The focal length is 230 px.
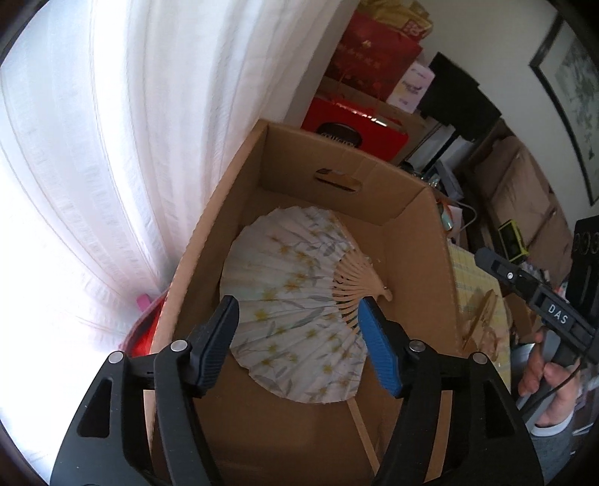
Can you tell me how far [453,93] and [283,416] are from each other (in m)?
0.899

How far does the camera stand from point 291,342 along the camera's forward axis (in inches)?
8.46

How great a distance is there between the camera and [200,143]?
0.177 m

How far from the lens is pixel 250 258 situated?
0.252 meters

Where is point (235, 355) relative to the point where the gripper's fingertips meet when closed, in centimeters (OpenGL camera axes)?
(-5.9, -7.3, -6.3)

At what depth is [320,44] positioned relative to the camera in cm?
21.1

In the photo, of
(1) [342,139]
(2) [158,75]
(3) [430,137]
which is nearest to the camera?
(2) [158,75]

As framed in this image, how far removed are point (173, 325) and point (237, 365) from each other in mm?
112

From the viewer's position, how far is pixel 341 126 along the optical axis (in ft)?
1.633

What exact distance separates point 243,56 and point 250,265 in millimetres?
205

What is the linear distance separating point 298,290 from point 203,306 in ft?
0.348

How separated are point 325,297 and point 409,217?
0.527ft

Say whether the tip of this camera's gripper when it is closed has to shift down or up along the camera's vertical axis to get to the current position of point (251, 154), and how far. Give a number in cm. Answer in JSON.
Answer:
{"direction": "up", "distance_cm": 12.1}

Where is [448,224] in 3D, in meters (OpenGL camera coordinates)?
(0.565, 0.063, -0.736)

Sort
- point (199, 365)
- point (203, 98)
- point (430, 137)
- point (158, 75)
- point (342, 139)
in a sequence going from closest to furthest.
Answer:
point (199, 365)
point (158, 75)
point (203, 98)
point (342, 139)
point (430, 137)

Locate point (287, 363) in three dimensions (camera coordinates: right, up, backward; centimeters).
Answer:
(-1.0, -11.8, -20.2)

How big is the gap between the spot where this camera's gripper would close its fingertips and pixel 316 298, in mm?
122

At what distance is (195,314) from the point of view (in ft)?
0.514

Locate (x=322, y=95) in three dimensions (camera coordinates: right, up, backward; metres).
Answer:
(0.055, 0.333, -0.451)

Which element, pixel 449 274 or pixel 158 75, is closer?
pixel 158 75

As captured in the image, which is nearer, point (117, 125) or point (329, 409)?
point (117, 125)

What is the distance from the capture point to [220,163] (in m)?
0.219

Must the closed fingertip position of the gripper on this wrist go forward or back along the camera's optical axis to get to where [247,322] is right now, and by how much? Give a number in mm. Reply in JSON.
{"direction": "forward", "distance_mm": 83}

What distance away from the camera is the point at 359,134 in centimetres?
51.0

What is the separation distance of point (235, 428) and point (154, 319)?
0.745ft

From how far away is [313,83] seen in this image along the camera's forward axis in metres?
0.303

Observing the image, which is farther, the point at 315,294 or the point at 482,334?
the point at 482,334
